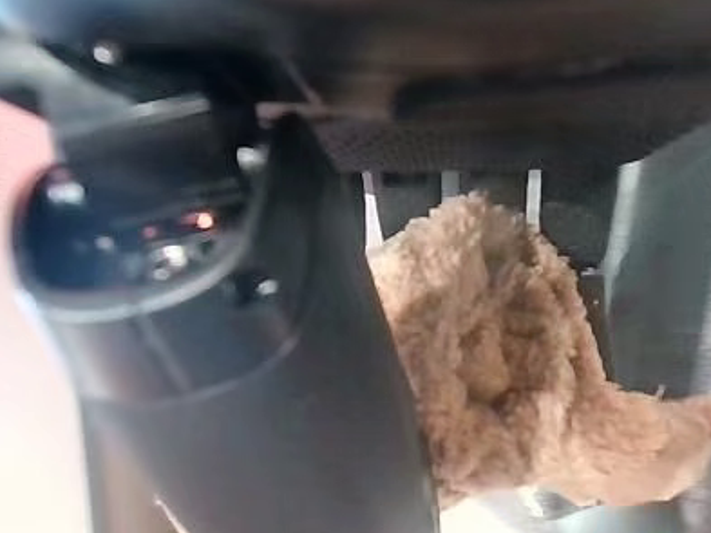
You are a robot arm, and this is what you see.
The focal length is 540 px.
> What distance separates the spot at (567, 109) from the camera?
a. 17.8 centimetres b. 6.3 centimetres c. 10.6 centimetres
b
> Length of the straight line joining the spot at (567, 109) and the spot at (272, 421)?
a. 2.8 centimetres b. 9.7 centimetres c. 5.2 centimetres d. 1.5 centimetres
c
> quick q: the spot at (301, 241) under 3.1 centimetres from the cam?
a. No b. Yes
a
